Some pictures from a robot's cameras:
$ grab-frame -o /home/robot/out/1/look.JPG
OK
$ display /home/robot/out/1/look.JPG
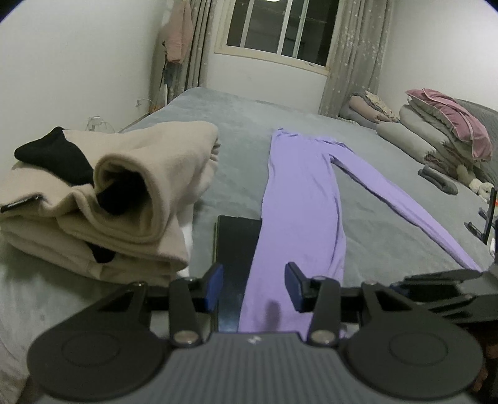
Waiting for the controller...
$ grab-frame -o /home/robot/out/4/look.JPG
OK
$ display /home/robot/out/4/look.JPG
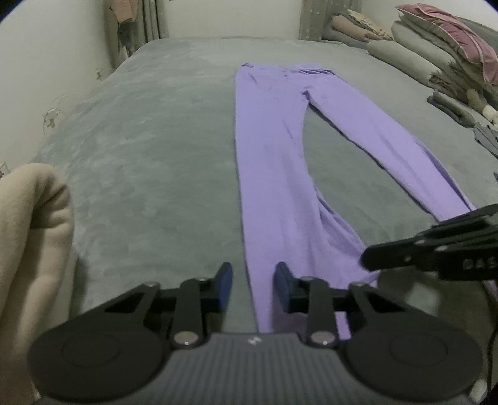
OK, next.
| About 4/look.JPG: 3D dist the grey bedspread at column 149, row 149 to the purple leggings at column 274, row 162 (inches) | 6.2 |
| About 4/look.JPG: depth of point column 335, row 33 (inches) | 68.5 |
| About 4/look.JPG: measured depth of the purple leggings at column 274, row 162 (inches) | 10.0 |
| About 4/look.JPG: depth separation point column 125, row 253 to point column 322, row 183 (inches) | 2.6 |
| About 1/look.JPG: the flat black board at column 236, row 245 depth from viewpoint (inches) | 9.0 |
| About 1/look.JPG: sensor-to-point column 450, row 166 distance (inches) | 42.1 |
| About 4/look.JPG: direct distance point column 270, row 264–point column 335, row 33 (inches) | 101.5 |
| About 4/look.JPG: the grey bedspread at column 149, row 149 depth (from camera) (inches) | 10.5 |
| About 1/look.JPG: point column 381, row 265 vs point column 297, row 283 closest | point column 297, row 283 |
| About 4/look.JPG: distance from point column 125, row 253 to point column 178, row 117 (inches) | 9.5 |
